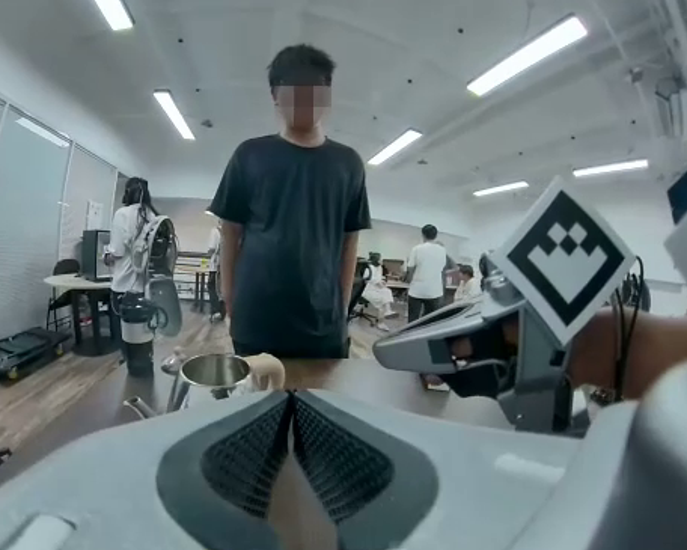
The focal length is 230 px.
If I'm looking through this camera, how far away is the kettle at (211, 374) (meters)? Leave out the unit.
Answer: 0.273
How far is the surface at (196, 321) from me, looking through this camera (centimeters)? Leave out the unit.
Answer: 290.8
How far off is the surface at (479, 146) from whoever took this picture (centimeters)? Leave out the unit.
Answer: 380.7
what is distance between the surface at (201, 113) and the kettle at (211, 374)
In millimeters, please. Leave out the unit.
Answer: 4865
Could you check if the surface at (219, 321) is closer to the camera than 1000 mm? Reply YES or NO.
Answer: NO
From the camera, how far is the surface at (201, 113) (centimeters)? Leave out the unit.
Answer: 315.0
